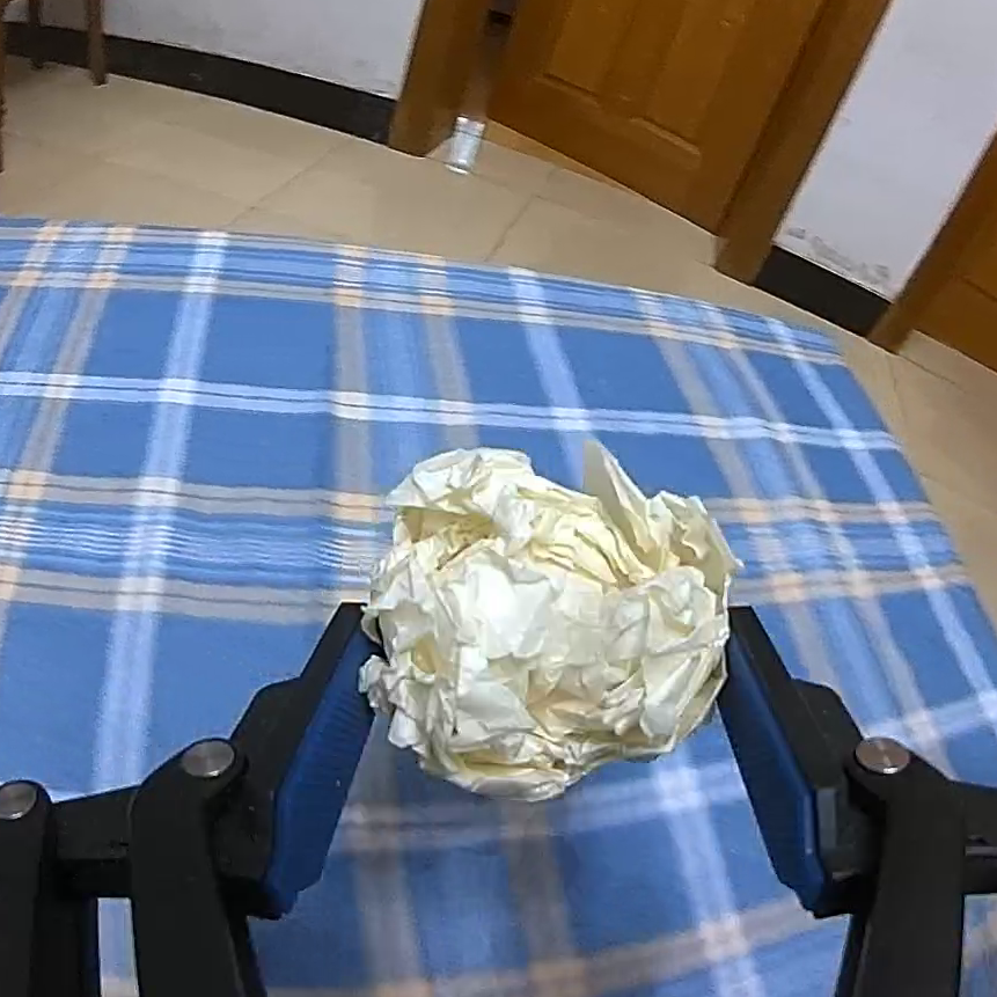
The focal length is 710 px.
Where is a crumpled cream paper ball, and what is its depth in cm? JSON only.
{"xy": [554, 621], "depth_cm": 9.6}
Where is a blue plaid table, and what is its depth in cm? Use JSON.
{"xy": [160, 389], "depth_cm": 23.0}
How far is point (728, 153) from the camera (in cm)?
172.0
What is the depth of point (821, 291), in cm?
167.6
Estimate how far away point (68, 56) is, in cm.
158.7
